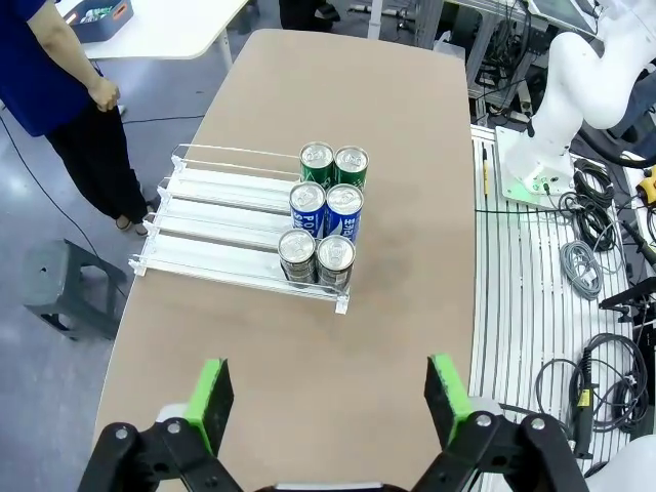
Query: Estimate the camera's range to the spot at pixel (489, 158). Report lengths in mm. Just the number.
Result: 915
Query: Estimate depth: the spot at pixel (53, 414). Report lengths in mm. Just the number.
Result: 1224
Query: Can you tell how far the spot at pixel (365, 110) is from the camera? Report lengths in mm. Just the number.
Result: 776
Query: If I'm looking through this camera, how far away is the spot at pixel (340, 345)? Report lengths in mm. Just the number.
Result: 570
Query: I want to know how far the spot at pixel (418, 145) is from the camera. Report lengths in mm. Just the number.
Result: 743
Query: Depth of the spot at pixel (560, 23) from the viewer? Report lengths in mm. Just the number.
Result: 1233
